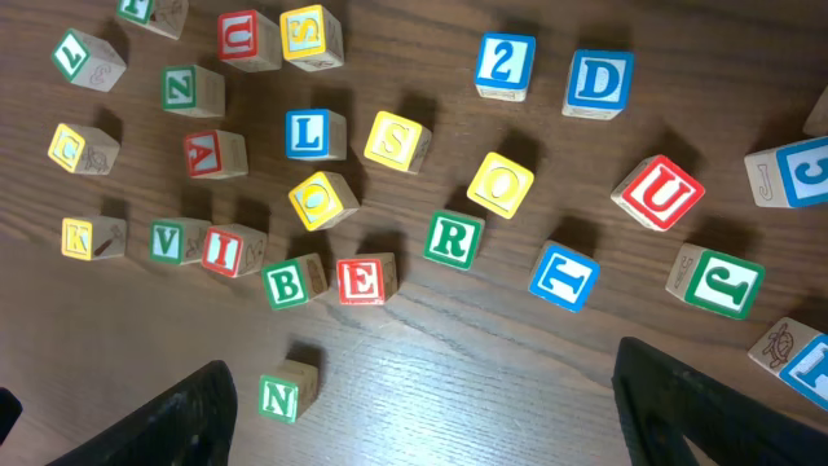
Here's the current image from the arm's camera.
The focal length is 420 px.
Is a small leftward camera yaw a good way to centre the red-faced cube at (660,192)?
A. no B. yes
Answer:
A
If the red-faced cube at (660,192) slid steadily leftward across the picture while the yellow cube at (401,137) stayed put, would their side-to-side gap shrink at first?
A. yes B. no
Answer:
A
